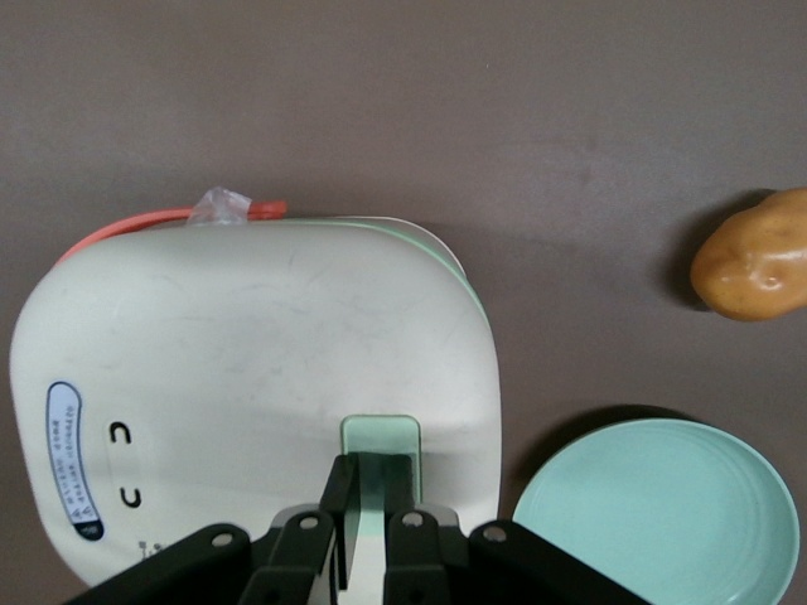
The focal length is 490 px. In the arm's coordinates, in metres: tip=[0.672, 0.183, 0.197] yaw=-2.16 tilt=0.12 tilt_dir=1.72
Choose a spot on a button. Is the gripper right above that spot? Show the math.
Button: pixel (378, 441)
Spot straight below the gripper: (380, 462)
Offset right in the image: about 0.000 m
Offset up in the image: about 0.006 m
Image right, in the arm's axes = (cos(yaw), sin(yaw)) = (cos(-2.16), sin(-2.16)) = (-0.556, -0.831)
Image up, in the arm's axes = (-sin(yaw), cos(yaw)) = (0.831, -0.556)
Move = offset right * image right + offset up * image up = 0.000 * (-0.556, -0.831) + 0.006 * (0.831, -0.556) = (0.005, -0.003) m
Goal = tip + move = (0.672, 0.183) + (0.005, -0.003) = (0.677, 0.180) m
Distance to move = sqrt(0.005^2 + (-0.003)^2) = 0.006 m
Lined up (within 0.02 m)? 0.006 < 0.02, so yes
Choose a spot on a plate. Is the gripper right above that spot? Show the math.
Plate: pixel (656, 512)
Spot straight below the gripper: (380, 462)
Offset right in the image: about 0.172 m
Offset up in the image: about -0.142 m
Image right, in the arm's axes = (cos(yaw), sin(yaw)) = (cos(-2.16), sin(-2.16)) = (-0.556, -0.831)
Image up, in the arm's axes = (-sin(yaw), cos(yaw)) = (0.831, -0.556)
Move = offset right * image right + offset up * image up = 0.172 * (-0.556, -0.831) + (-0.142) * (0.831, -0.556) = (-0.214, -0.064) m
Goal = tip + move = (0.672, 0.183) + (-0.214, -0.064) = (0.458, 0.119) m
Distance to move = sqrt((-0.214)^2 + (-0.064)^2) = 0.223 m
Lined up (within 0.02 m)? 0.223 >= 0.02, so no
